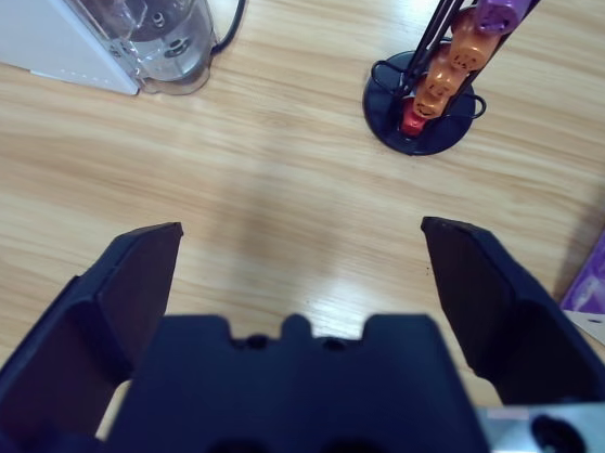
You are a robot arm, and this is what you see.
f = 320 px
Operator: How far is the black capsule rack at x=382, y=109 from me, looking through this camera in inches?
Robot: 13.0 inches.
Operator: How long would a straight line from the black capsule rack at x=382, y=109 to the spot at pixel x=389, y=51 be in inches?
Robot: Around 2.9 inches.
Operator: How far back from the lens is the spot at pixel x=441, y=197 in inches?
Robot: It's about 12.9 inches away.
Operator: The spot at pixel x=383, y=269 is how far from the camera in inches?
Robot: That's 12.4 inches.
